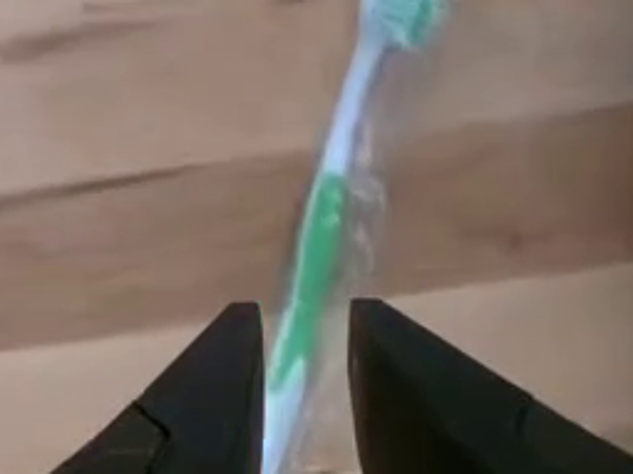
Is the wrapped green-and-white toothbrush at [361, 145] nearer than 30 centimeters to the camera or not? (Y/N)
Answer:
Y
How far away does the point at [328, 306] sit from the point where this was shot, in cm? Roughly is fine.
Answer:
22 centimeters
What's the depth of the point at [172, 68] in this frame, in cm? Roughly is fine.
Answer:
20 centimeters
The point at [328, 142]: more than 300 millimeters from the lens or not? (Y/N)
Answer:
N
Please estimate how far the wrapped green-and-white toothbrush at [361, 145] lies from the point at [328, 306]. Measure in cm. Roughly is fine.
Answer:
5 centimeters
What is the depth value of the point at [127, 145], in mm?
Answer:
203 millimeters
